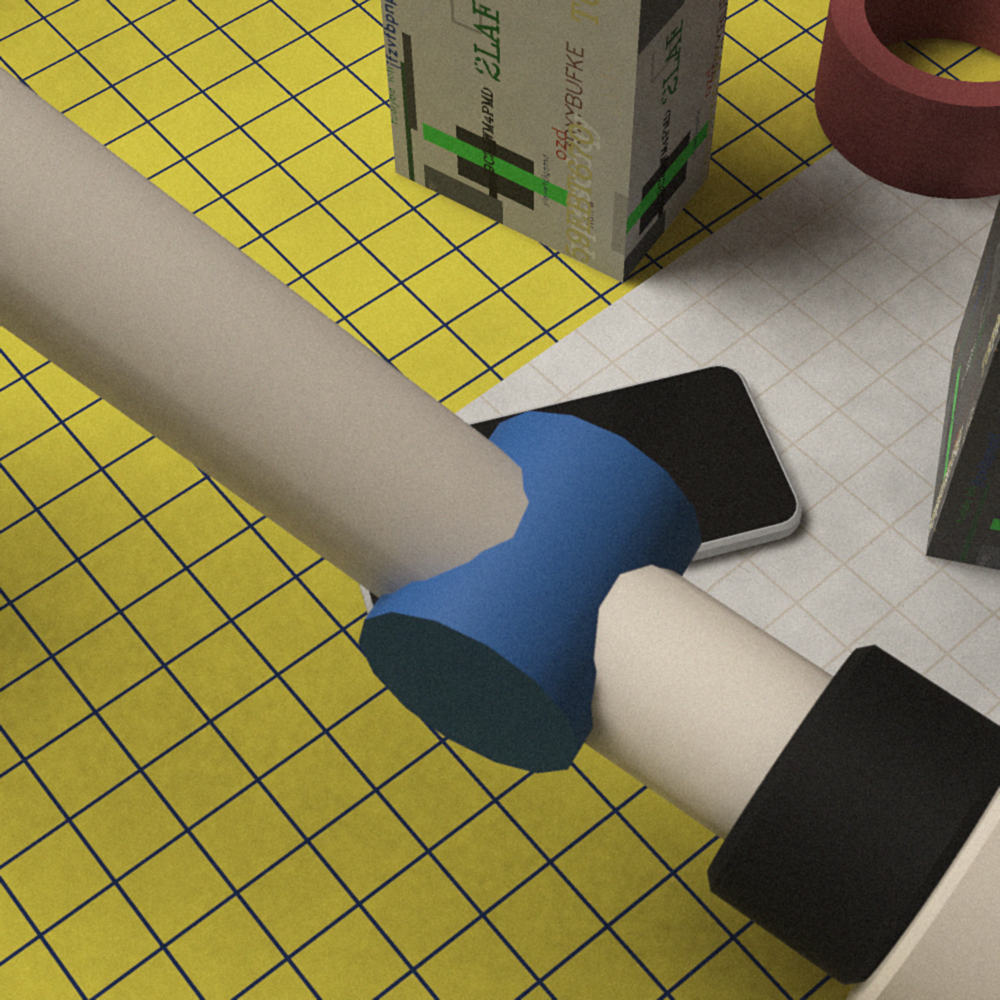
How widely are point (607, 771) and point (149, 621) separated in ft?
0.519

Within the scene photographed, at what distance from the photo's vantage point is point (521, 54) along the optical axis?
24.36 inches

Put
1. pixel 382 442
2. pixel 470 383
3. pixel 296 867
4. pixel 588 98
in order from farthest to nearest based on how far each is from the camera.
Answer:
pixel 470 383, pixel 588 98, pixel 296 867, pixel 382 442

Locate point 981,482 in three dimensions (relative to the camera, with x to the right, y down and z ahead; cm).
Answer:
(14.9, -0.5, 57.0)

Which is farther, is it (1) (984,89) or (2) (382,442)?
(1) (984,89)

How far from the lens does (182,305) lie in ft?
1.269

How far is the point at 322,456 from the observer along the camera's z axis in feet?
1.304

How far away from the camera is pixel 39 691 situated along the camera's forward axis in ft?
1.933

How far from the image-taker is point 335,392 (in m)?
0.398

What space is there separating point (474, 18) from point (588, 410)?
0.138 metres

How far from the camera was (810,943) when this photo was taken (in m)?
0.396

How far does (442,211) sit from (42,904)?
0.300 m

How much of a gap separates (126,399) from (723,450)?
0.910 ft

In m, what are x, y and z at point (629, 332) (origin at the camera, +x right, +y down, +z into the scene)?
(0.047, -0.061, 0.665)

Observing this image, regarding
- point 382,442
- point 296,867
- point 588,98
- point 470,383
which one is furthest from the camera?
point 470,383

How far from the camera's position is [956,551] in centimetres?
60.3

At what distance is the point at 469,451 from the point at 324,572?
8.24 inches

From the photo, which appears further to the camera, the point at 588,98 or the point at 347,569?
the point at 588,98

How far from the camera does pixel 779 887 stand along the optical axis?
39.1 centimetres

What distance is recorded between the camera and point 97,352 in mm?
389

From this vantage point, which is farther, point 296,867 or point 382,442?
point 296,867

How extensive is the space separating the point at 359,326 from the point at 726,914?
0.834ft

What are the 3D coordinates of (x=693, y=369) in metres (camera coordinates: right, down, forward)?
(0.068, -0.046, 0.646)
